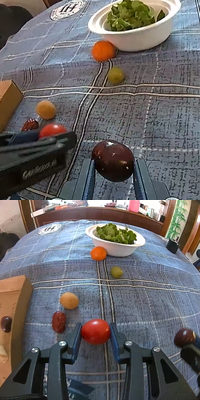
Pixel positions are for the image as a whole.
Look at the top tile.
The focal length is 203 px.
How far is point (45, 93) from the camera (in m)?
0.31
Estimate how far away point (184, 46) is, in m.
0.28
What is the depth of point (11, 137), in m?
0.20
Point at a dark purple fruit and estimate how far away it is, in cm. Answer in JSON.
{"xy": [113, 161], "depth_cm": 11.7}
